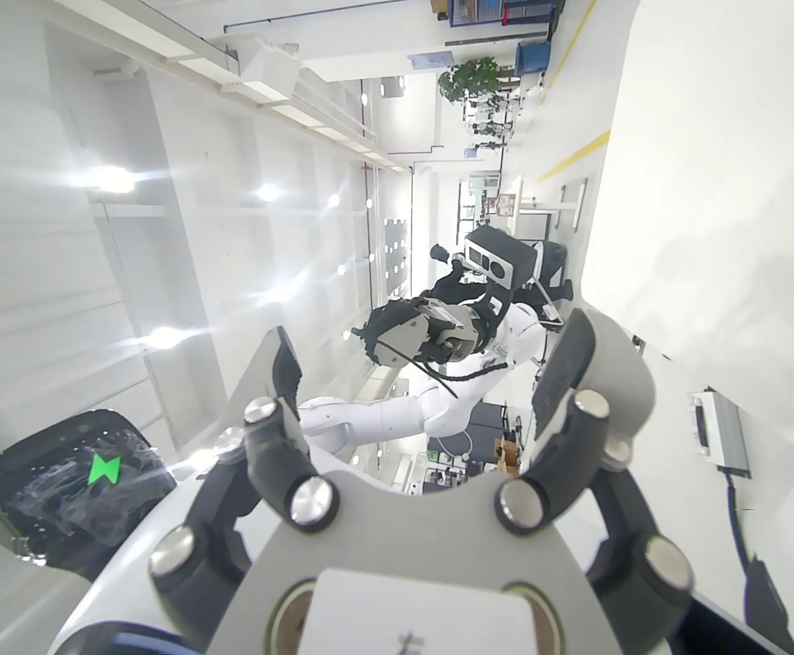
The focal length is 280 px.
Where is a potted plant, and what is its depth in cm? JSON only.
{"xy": [475, 78], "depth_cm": 456.7}
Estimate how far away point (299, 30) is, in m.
4.389
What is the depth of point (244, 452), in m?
0.074
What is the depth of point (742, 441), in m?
0.916
